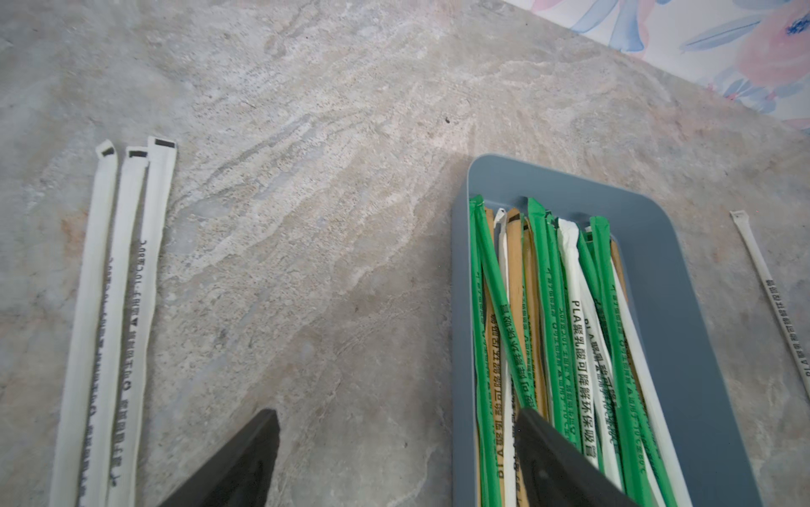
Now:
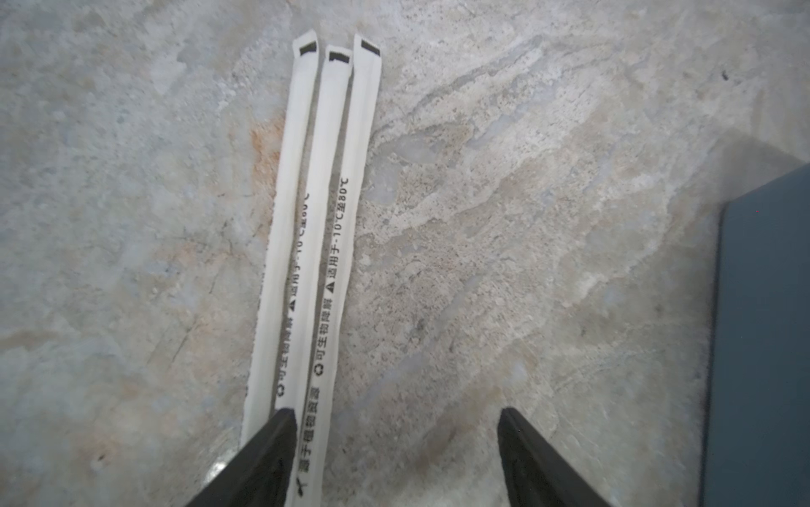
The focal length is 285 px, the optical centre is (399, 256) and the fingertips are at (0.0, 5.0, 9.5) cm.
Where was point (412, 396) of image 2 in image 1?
[218, 388]
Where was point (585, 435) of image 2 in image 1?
[363, 380]
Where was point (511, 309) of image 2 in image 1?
[298, 305]
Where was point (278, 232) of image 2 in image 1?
[85, 292]
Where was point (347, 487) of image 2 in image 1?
[164, 472]
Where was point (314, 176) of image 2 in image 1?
[117, 244]
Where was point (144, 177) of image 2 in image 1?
out of view
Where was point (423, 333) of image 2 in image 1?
[225, 339]
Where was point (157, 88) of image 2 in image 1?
out of view
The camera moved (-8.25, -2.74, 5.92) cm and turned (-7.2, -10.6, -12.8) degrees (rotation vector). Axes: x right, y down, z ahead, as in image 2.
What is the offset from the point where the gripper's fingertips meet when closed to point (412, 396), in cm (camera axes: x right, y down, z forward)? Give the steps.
In image 1: (218, 388)
Lens distortion: small
With the camera's turn undone = (218, 388) rotated by (7.2, 10.6, 12.8) degrees = (273, 305)
Parallax in x = 273 - 412 = -139 px
Pixels from centre = 273 - 399 = -126 px
Depth = (focal length · move right - pixels from centre · move ahead) / parallax = (285 · (-8.25) - (-126) · 5.92) / (-139) = (-2351.25 - (-745.92)) / (-139) = -1605.33 / (-139) = 11.5 cm
Right of the camera ≈ 0.5 cm
Down from the camera ≈ 5.3 cm
Offset = (right, down, depth) - fingertips = (0.5, 5.3, 11.5) - (0.0, 5.0, 9.5) = (0.5, 0.3, 2.0) cm
Would the fingertips close on that exact spot? no
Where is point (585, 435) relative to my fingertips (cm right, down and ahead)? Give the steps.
In image 1: (363, 380)
Lens distortion: small
With the camera's turn undone = (363, 380) rotated by (7.2, 10.6, 12.8) degrees = (395, 334)
Parallax in x = 395 - 585 = -190 px
Pixels from centre = 395 - 399 = -4 px
Depth = (focal length · move right - pixels from centre · move ahead) / parallax = (285 · (-8.25) - (-4) · 5.92) / (-190) = (-2351.25 - (-23.68)) / (-190) = -2327.57 / (-190) = 12.3 cm
Right of the camera ≈ 8.1 cm
Down from the camera ≈ 7.2 cm
Offset = (right, down, depth) - fingertips = (8.1, 7.2, 12.3) - (0.0, 5.0, 9.5) = (8.1, 2.2, 2.8) cm
Would the fingertips close on that exact spot? no
